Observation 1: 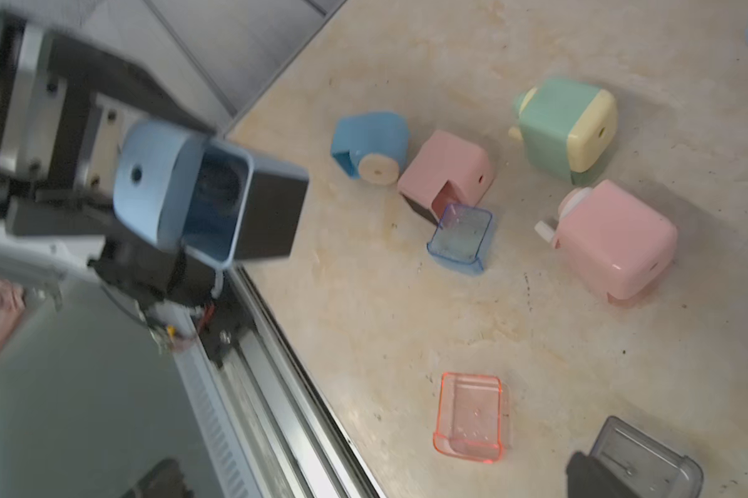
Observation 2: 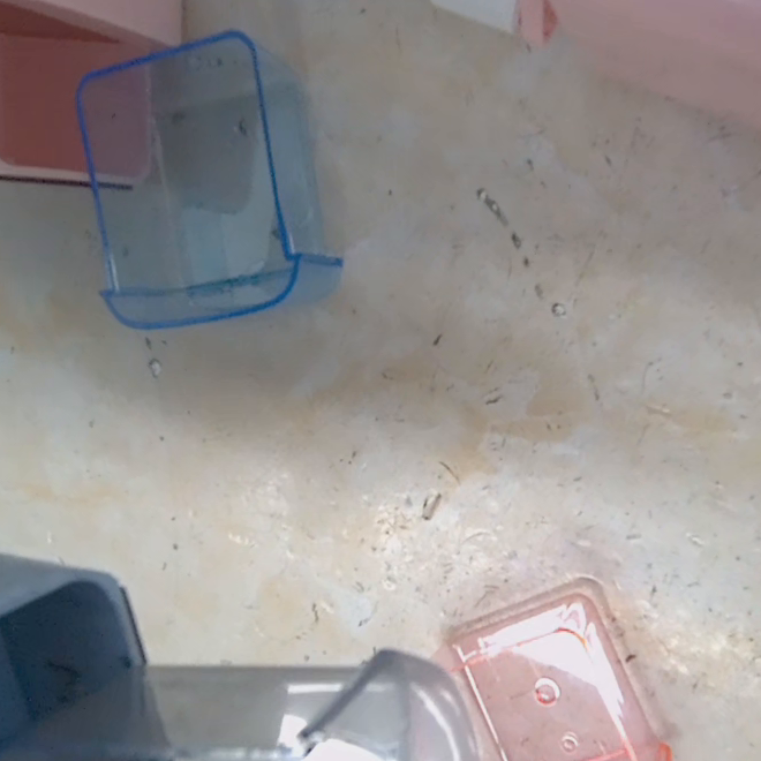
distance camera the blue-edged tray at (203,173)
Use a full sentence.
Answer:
Relative to the camera, the blue-edged tray at (203,173) sits at a depth of 20.4 centimetres.
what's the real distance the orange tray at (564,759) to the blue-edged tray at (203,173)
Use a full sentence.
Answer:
In the real scene, the orange tray at (564,759) and the blue-edged tray at (203,173) are separated by 17.9 centimetres, point to point.
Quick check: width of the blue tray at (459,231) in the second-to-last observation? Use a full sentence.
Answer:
The real width of the blue tray at (459,231) in the second-to-last observation is roughly 5.8 centimetres.
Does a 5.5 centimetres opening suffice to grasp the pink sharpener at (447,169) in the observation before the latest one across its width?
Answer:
No.
